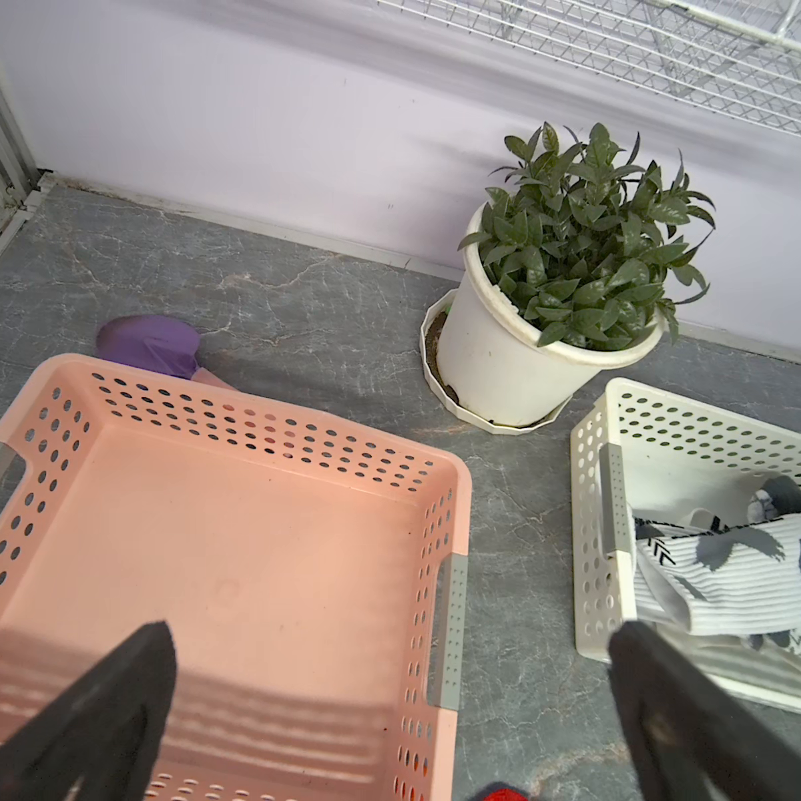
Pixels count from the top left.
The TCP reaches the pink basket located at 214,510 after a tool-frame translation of 5.1 inches to the left, 5.7 inches down and 8.3 inches forward.
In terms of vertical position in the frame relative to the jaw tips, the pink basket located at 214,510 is further up.
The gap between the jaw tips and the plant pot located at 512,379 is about 11.8 inches.
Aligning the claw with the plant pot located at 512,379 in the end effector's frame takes 4.2 inches to the right and 2.7 inches down.
